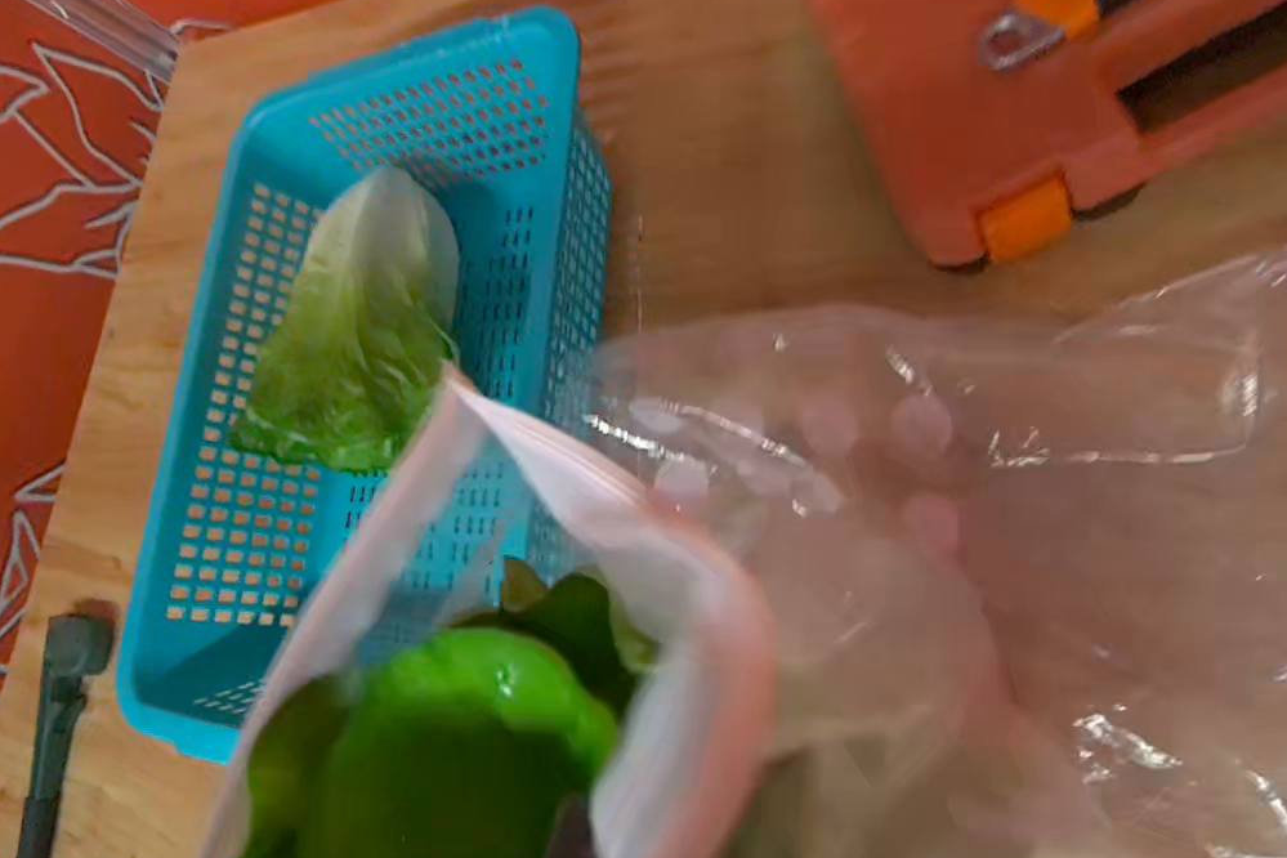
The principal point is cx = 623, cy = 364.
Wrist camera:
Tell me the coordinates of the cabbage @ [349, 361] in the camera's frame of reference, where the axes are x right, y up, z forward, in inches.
-5.6, -0.3, 18.7
